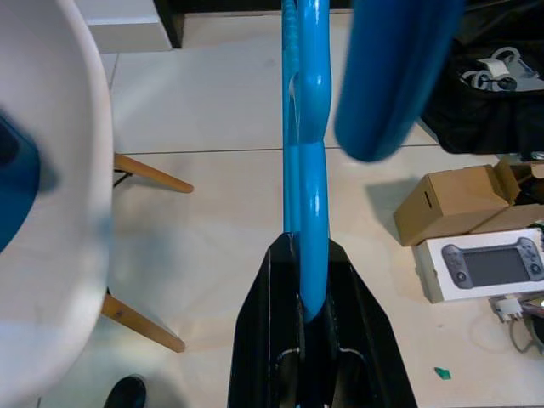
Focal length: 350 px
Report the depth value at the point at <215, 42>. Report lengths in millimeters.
959 mm.
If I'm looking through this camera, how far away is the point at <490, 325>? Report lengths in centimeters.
68.9 cm.
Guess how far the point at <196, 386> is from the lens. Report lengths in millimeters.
660 mm.
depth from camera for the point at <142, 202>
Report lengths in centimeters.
80.5 cm.
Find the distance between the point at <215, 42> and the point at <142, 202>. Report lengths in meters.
0.494 m.
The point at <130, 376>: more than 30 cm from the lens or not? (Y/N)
Y.
